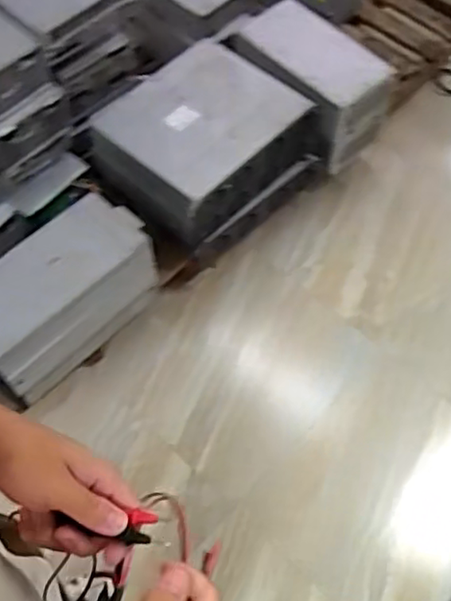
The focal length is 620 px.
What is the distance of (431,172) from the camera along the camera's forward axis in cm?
210.4

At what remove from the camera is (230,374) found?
5.664ft

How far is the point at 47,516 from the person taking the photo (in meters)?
0.45

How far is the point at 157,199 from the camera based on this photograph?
5.221ft

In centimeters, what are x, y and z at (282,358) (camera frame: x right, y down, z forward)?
(16.3, 17.0, 176.5)

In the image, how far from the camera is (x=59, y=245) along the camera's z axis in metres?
1.44

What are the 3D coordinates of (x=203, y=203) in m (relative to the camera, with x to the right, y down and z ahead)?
(-0.053, -0.230, 1.534)

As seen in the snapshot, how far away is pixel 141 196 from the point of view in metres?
1.63

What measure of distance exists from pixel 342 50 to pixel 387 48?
476mm

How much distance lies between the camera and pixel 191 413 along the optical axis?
1.65 meters

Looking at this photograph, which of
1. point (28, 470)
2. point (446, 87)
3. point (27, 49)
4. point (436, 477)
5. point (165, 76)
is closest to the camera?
point (28, 470)

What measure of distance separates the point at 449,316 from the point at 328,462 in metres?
0.57

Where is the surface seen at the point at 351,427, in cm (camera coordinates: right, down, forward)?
(34.1, 34.4, 165.7)

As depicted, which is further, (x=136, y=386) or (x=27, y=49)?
(x=136, y=386)

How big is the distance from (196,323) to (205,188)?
16.62 inches

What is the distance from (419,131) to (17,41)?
134.2 cm

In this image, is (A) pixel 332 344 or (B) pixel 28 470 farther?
(A) pixel 332 344

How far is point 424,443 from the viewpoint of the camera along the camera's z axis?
1.63 meters

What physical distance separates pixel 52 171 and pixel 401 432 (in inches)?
45.60

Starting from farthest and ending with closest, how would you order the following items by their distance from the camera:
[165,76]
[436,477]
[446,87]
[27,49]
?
[446,87], [165,76], [436,477], [27,49]

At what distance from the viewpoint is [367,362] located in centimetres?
175.8

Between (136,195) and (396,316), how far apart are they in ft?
2.67
